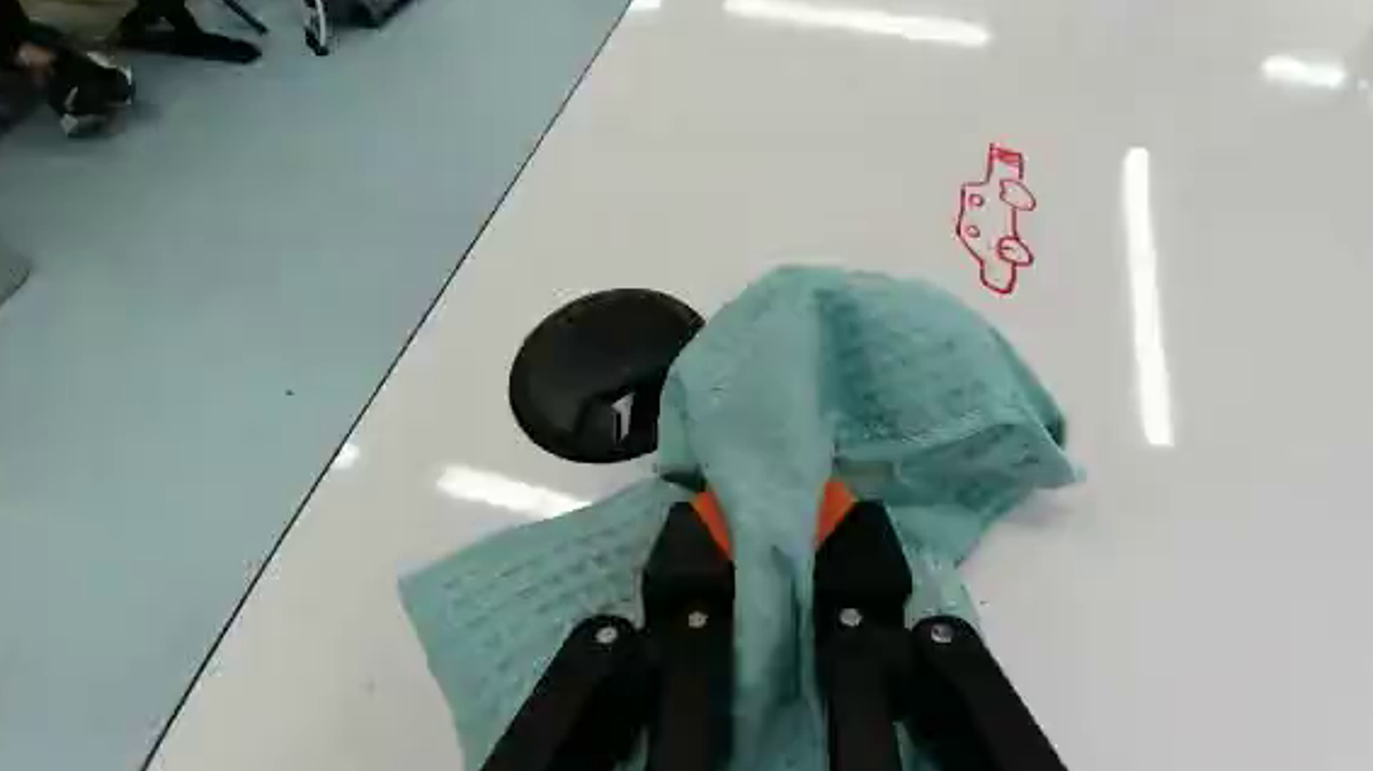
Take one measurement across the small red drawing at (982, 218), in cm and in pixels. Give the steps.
Actual size: about 3.5 cm
Edges: (954, 217), (1022, 220)
Apparent size = sqrt((1022 - 954)^2 + (220 - 217)^2) = 68 px
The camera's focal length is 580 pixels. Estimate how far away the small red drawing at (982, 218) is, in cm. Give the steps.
Distance from the camera = focal length * actual size / apparent size = 580 * 3.5 / 68 = 29.9 cm
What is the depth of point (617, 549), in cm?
17.5
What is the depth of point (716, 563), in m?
0.135
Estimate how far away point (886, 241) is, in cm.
28.7
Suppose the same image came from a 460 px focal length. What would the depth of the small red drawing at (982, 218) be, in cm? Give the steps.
Distance from the camera = focal length * actual size / apparent size = 460 * 3.5 / 68 = 23.7 cm
